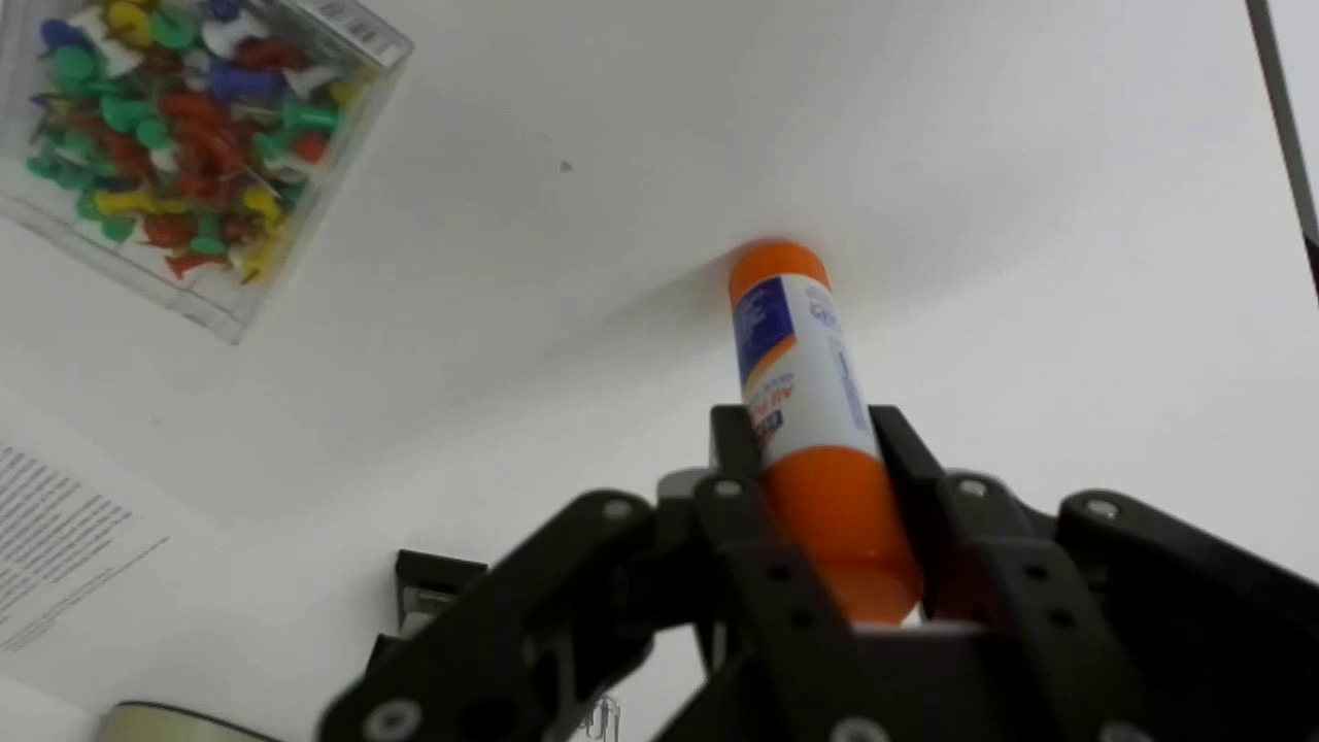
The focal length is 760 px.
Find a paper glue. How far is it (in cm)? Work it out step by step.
Location: (807, 385)
Opposite edges: (762, 453), (870, 420)
Span in the image = √((870 − 762)² + (453 − 420)²) = 113 px
Physical span ≈ 2.4 cm
Depth = focal length × physical span ÷ span in the image = 760 × 2.4 ÷ 113 = 16.1 cm
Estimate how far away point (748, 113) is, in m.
0.18
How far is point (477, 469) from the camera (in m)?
0.28
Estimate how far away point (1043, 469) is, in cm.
25.8
